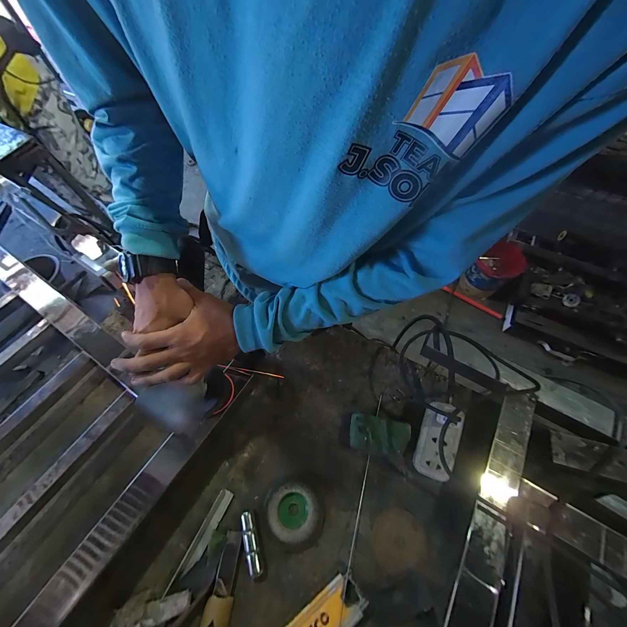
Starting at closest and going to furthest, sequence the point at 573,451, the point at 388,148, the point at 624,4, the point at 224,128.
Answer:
1. the point at 624,4
2. the point at 388,148
3. the point at 224,128
4. the point at 573,451

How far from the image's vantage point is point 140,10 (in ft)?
0.55

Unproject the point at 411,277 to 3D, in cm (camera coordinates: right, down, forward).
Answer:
(11.0, -4.0, 30.0)

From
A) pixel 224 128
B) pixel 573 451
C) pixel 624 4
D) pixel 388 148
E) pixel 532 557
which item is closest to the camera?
pixel 624 4

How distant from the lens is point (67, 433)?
486mm

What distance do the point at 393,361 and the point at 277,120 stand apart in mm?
472

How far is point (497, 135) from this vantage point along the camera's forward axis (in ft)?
0.54

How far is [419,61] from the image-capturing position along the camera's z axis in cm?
13.8

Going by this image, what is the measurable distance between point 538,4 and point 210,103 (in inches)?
7.81

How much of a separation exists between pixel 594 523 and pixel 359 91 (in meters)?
0.59

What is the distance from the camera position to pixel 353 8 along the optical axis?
4.98 inches

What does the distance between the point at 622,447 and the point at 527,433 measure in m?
0.13

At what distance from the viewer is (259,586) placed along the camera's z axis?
0.39 m

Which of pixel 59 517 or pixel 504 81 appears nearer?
pixel 504 81

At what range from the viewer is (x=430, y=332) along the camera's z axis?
0.53m

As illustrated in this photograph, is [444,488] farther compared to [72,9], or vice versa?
[444,488]

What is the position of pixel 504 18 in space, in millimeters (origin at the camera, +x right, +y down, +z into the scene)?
(89, -137, 124)

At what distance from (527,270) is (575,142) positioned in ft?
5.51

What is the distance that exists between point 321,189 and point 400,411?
0.44 metres

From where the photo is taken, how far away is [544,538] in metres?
0.35

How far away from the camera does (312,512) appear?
16.47 inches

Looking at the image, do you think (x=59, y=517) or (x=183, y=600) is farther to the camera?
(x=59, y=517)

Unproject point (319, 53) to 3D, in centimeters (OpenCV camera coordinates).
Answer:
(0.3, -14.1, 14.4)
